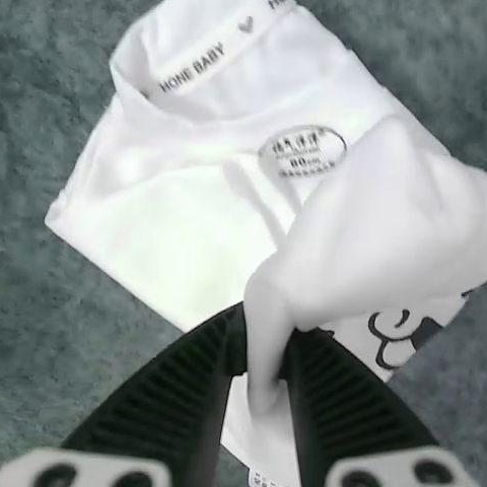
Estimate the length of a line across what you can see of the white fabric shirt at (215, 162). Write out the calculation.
Physical span ≈ 12.4 cm
Opposite edges: (104, 270), (340, 42)
Span in the image = √((340 − 104)² + (270 − 42)²) = 328 px
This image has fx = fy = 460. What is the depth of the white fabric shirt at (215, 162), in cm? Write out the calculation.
Distance = focal length × physical span / span in the image = 460 × 12.4 / 328 = 17.4 cm
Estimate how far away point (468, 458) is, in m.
0.248
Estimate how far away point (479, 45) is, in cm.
17.6
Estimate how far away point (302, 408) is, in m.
0.095
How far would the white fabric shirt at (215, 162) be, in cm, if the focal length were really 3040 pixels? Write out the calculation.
Distance = focal length × physical span / span in the image = 3040 × 12.4 / 328 = 114.9 cm
